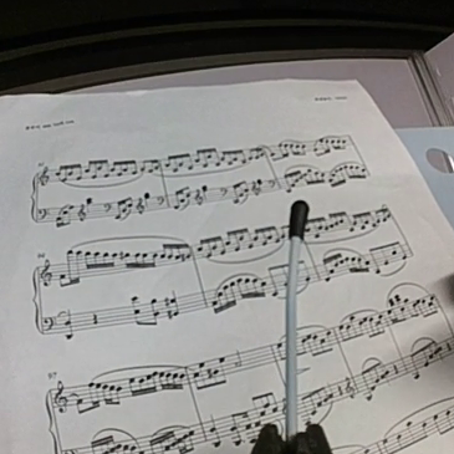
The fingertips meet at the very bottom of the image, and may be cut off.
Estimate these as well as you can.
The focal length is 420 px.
### the move, not forward, that aims the claw at the page at (164, 289) (mm)? A rough figure will do.
Jog 48 mm to the left and 1 mm up.

### How far ahead of your fingertips is the page at (164, 289), counting only the way the gripper faces (mm)? A rough figure will do.
I'd say 67 mm.

